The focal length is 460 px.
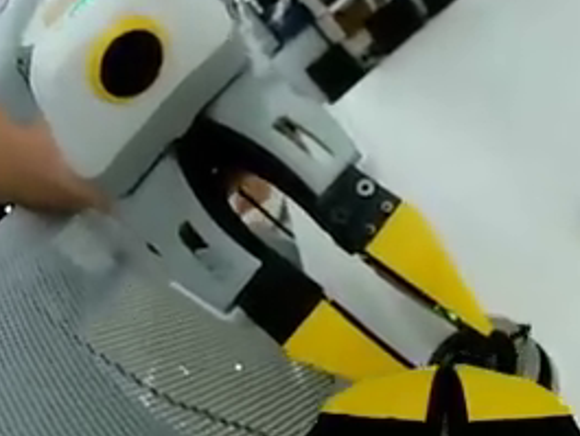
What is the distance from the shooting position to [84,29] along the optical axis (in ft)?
0.41

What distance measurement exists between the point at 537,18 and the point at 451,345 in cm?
32.1

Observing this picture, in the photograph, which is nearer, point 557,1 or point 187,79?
point 187,79

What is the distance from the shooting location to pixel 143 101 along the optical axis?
0.14 metres

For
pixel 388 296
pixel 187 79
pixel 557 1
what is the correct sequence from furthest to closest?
pixel 557 1 > pixel 388 296 > pixel 187 79

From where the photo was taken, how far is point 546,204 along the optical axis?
7.04 inches

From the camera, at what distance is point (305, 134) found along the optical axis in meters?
0.16

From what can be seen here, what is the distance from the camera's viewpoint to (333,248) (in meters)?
0.31

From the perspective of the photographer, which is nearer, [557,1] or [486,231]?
[486,231]

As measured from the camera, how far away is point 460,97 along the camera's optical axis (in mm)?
326

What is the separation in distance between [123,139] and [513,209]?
0.544ft

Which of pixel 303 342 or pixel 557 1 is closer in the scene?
pixel 303 342

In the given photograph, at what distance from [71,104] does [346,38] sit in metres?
3.91

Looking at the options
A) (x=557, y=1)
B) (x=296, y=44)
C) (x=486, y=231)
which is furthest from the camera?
(x=296, y=44)

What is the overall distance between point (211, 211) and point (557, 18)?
1.022ft

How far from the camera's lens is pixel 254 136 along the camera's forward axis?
0.532 ft

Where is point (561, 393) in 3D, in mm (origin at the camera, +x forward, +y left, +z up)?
(118, -78, -58)

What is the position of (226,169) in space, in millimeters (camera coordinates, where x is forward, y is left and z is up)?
(198, 28, 20)

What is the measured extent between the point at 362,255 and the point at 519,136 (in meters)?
0.14

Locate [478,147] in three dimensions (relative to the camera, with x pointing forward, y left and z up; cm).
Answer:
(25.7, -11.1, 4.1)

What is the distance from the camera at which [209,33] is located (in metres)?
0.14

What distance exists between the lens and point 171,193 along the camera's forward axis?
0.16m

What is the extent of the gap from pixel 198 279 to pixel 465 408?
9.6 cm
